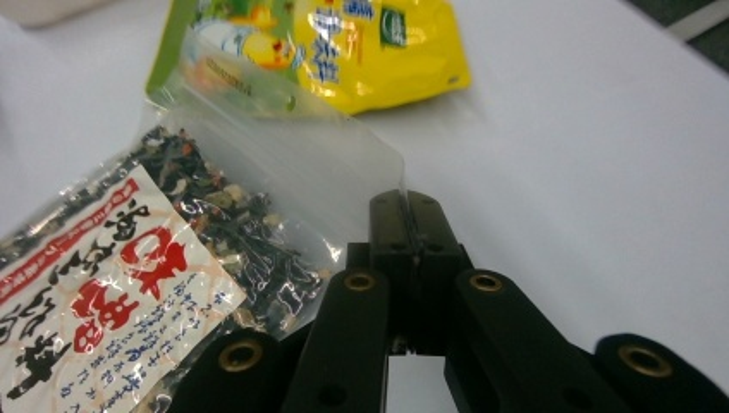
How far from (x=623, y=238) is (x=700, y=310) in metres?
0.05

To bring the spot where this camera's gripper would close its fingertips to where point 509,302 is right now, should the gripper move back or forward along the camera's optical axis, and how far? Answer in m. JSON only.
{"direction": "back", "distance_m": 0.047}

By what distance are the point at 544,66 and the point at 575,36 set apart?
0.136ft

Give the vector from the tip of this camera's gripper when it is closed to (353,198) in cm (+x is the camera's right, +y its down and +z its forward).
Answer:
(-1.5, -1.1, 10.0)

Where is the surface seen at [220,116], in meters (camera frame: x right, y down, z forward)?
(-0.089, -0.056, 0.232)

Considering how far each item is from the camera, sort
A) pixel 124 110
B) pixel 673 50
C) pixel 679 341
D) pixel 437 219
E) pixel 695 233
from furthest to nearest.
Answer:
pixel 673 50 > pixel 124 110 > pixel 695 233 > pixel 679 341 > pixel 437 219

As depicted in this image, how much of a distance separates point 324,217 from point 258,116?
8.2 centimetres

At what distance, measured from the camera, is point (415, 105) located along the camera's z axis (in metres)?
0.25

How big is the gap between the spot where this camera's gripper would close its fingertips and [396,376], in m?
0.10

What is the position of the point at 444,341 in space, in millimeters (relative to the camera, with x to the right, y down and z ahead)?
(17, 29, 78)

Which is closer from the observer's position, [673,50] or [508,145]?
[508,145]

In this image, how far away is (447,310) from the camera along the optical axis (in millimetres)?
76

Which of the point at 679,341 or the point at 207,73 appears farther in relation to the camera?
the point at 207,73

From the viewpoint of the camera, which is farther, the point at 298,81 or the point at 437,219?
the point at 298,81

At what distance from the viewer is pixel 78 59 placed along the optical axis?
260 mm

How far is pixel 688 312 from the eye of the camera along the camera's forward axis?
0.632 feet

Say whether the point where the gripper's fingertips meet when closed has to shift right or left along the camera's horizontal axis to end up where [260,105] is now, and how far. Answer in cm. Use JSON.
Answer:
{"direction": "left", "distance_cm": 7.3}

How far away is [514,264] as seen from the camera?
0.20 metres

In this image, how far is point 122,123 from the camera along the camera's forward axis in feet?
0.78

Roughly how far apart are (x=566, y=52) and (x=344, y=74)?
0.538 ft

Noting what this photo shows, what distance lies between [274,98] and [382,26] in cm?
9.3

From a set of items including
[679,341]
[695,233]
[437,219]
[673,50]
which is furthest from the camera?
[673,50]

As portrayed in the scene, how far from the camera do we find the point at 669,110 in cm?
24.8

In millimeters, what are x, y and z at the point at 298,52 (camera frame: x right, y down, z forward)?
(-42, -98, 238)

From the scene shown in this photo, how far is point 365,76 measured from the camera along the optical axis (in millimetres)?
242

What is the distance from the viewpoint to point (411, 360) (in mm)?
182

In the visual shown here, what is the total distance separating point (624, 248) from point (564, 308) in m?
0.05
